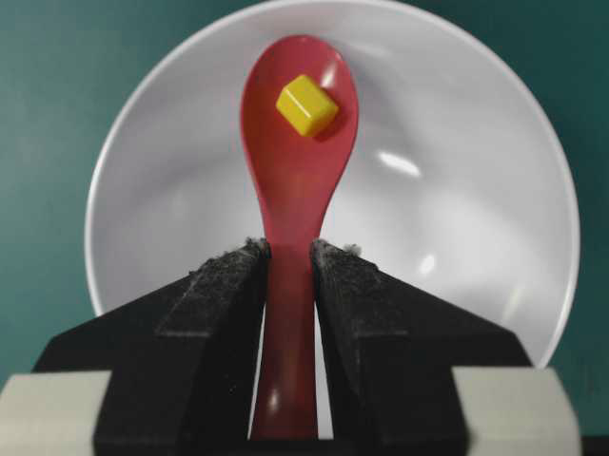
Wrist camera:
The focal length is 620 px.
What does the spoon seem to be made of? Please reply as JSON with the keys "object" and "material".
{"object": "spoon", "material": "plastic"}
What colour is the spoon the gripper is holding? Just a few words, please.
Red
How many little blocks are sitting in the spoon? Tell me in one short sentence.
There is one little block in the spoon.
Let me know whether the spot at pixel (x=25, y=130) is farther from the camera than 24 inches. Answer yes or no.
No.
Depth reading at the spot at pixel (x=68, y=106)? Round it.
11 inches.
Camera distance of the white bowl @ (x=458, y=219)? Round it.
9 inches.
